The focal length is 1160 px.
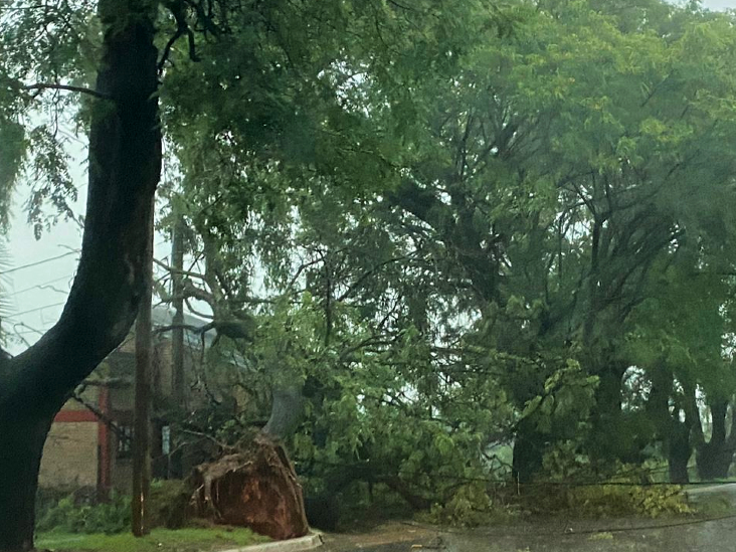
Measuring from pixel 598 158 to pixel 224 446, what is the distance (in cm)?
1034

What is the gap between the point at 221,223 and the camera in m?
12.7

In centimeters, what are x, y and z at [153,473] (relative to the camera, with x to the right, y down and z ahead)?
(-498, 457, 2684)

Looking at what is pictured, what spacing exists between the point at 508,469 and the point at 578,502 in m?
2.45

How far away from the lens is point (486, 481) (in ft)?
84.7

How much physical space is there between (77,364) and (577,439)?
17410mm

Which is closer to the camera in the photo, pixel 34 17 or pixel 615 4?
pixel 34 17

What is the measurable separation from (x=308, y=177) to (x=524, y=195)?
45.2 feet

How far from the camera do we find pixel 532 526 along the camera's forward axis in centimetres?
2444

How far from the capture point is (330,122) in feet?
41.2

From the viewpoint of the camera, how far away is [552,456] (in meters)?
28.5

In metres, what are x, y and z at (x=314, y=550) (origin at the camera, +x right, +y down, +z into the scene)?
(-0.91, 4.64, 19.66)

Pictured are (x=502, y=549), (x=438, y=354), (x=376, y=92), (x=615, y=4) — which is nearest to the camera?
(x=376, y=92)

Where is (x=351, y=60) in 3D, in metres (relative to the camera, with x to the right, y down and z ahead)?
(-0.21, -2.69, 14.54)

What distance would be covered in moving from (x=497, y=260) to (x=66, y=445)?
12916 millimetres

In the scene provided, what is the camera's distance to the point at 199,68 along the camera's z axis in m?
12.0

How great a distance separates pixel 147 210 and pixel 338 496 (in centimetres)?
1265

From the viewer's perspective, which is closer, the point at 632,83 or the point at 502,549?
the point at 502,549

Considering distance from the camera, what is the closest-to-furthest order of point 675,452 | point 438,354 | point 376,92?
point 376,92 → point 438,354 → point 675,452

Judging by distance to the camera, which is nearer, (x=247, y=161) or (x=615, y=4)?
(x=247, y=161)

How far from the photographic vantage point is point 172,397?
2509cm

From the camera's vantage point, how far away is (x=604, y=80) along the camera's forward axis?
25.7 meters

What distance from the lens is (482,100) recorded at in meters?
26.8
